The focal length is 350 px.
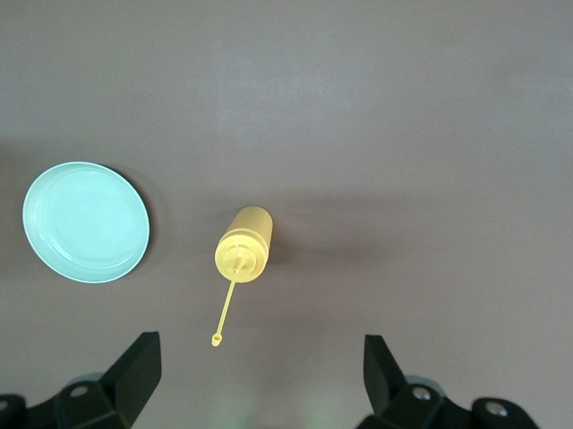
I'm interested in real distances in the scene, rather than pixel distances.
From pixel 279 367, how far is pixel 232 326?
119 mm

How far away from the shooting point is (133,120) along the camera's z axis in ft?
1.750

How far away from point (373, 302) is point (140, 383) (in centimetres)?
52.3

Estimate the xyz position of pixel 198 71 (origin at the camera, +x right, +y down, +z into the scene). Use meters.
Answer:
(-0.136, -0.218, 0.517)

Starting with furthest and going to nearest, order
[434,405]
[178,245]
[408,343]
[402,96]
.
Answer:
[408,343], [178,245], [402,96], [434,405]

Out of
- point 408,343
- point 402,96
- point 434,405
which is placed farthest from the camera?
point 408,343

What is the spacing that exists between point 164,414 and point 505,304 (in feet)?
2.167

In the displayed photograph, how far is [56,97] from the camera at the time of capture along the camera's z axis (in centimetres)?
52.5

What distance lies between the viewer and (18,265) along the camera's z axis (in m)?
0.586

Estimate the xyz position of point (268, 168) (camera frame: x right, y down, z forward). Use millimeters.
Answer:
(-33, -76, 550)

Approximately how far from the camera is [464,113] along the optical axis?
0.531 meters

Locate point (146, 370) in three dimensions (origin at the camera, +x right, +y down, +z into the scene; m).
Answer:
(-0.056, 0.061, 0.136)

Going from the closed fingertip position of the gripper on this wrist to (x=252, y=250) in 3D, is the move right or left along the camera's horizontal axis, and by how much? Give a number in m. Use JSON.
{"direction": "left", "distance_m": 0.032}

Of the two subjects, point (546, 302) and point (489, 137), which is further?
point (546, 302)

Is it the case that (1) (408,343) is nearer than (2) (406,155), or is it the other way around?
(2) (406,155)

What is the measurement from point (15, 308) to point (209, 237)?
1.222 ft

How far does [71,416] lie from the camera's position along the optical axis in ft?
0.311

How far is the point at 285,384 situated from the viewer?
642 millimetres

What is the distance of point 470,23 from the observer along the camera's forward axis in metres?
0.503

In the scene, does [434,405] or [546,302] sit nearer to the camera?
[434,405]

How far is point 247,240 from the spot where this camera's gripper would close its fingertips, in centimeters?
24.9

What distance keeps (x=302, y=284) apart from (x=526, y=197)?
1.302 ft

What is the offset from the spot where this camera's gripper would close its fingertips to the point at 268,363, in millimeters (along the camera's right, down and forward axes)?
(-27, 210, 467)

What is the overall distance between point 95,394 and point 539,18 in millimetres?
675

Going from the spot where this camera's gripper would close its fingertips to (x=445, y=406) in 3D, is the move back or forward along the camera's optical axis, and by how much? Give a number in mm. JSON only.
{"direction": "back", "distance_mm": 63}

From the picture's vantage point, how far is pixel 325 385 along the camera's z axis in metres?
0.642

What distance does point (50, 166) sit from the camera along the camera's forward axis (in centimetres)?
54.9
